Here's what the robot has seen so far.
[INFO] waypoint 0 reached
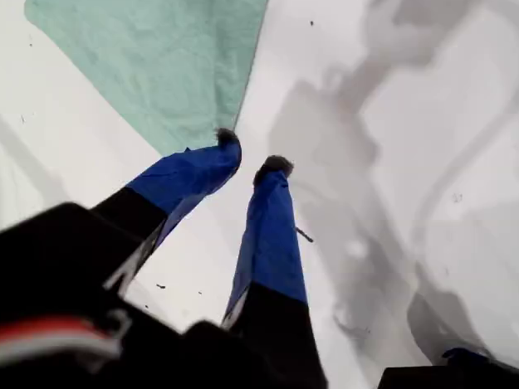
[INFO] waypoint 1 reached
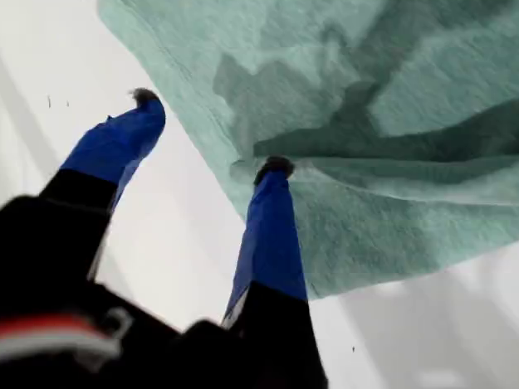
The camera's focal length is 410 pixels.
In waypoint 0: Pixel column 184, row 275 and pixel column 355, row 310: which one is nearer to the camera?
pixel column 355, row 310

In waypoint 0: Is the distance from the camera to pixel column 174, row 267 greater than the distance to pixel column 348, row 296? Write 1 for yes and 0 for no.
1

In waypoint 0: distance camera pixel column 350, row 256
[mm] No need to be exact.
262

